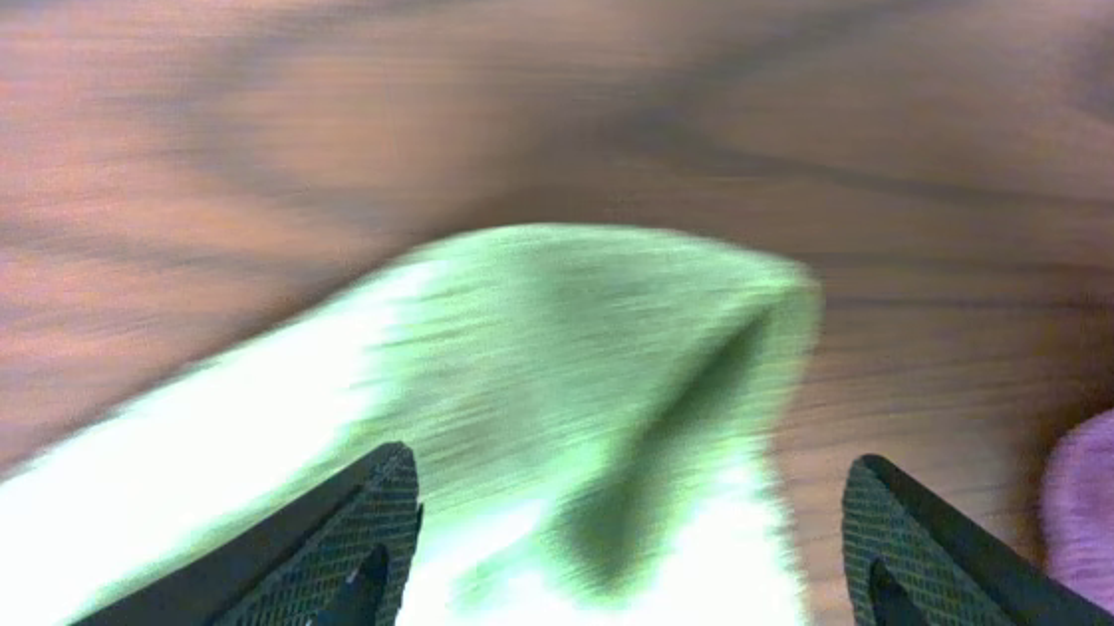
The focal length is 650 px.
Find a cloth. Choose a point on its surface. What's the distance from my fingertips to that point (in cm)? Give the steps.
Where the fingertips would meet: at (628, 502), depth ≈ 9.5 cm
Cloth: at (570, 356), depth ≈ 15.1 cm
Ahead = object depth − fingertip depth = 15.1 − 9.5 = 5.6 cm
Right of the fingertips ≈ -1.4 cm
Down from the fingertips ≈ -1.3 cm
Straight-line distance = √(ahead² + right² + down²) = √(5.6² + (-1.4)² + (-1.3)²) = 5.9 cm
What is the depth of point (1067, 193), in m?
0.18
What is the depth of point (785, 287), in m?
0.16
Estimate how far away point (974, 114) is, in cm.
17.7
